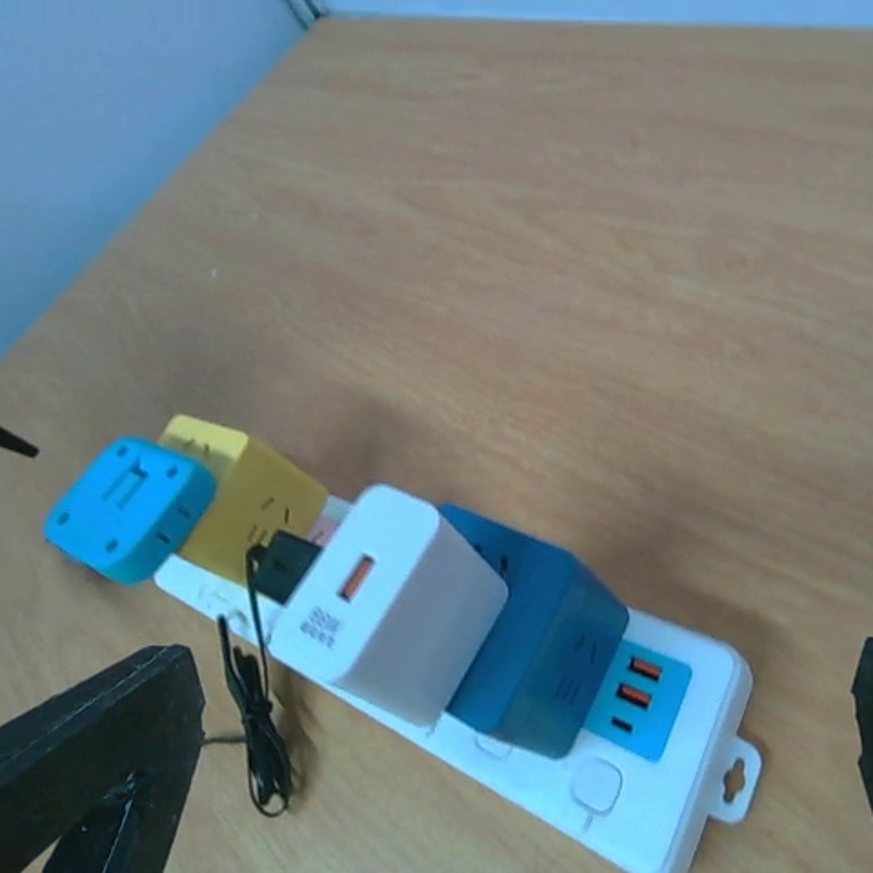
> In the image, which direction should the dark blue adapter be nudged to increase its distance from the white charger, right or left?
Right.
> With image x growing to the right, if the target is the white charger and the gripper is at the dark blue adapter, is the error (target x minus gripper x) positive or negative?
Negative.
